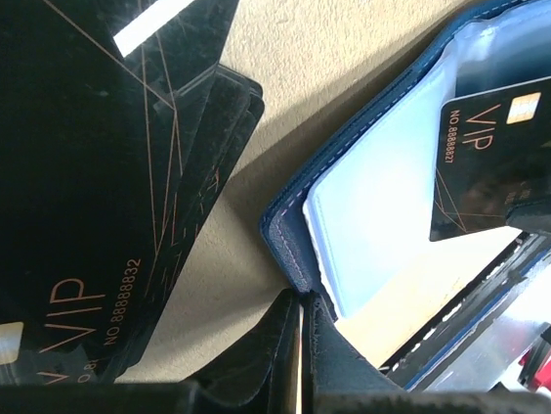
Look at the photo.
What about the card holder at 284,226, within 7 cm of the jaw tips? yep
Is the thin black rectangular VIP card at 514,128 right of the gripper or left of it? Hmm, right.
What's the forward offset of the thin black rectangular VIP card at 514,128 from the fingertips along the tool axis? Around 3.6 cm forward.
